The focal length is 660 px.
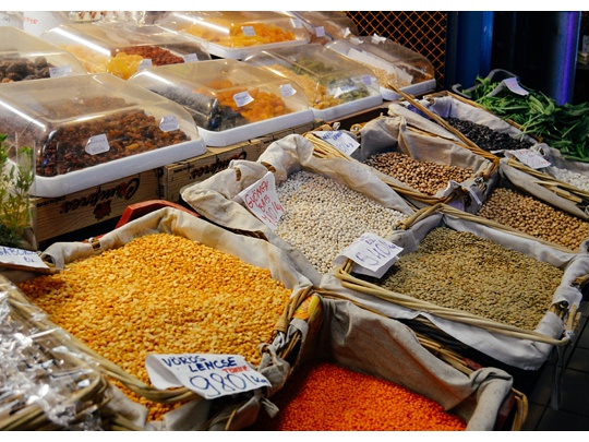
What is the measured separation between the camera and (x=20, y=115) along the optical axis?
226 centimetres

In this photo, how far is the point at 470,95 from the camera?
3861 millimetres

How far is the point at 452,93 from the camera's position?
3651 millimetres

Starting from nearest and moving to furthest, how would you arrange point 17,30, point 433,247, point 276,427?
1. point 276,427
2. point 433,247
3. point 17,30

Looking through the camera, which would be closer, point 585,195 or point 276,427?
point 276,427

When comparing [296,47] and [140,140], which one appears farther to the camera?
[296,47]

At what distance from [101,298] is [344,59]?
2.42 metres

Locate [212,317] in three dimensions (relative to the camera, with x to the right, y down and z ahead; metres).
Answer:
(-0.20, 0.24, 1.62)

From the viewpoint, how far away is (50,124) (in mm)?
2206

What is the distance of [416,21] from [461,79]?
0.46 m

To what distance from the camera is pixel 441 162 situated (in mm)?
2871

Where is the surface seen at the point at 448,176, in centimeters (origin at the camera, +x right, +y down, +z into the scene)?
(63, -18, 271)

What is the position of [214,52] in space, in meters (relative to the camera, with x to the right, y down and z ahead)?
(-0.46, -0.96, 3.76)

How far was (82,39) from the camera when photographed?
3.43 meters

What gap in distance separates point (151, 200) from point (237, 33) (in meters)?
1.79

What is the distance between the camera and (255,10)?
4.23m

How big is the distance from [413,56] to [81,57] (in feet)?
6.35

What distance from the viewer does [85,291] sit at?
1666 mm

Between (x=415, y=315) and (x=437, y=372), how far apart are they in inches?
7.2

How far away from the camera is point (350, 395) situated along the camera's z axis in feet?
5.48

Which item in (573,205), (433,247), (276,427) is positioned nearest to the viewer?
(276,427)

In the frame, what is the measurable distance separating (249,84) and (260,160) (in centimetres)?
74

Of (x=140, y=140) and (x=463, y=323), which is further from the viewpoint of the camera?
(x=140, y=140)
